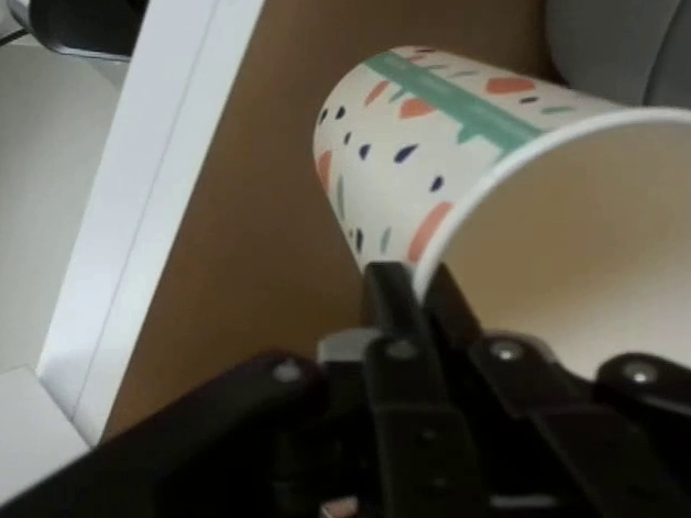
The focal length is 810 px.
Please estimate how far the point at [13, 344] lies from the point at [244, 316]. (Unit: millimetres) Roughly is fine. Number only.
806
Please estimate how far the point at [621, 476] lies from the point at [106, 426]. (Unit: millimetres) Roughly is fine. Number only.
261
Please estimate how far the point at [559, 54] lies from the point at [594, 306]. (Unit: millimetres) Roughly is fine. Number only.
173
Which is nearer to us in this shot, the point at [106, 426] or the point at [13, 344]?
point at [106, 426]
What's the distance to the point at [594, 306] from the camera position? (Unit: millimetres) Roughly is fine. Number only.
229
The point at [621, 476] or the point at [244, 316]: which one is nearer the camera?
point at [621, 476]
